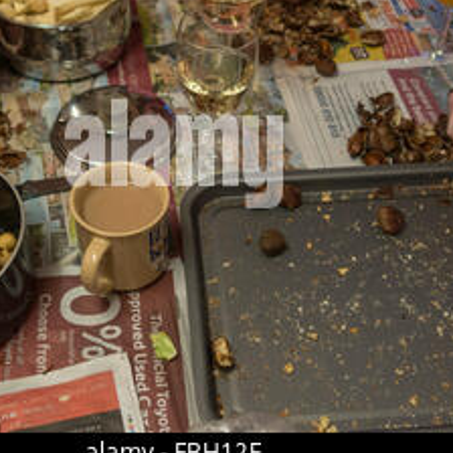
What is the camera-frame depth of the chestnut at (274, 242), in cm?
90.0
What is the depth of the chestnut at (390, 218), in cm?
92.1
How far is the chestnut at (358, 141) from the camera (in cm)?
106.2
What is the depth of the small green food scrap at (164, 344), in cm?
84.2
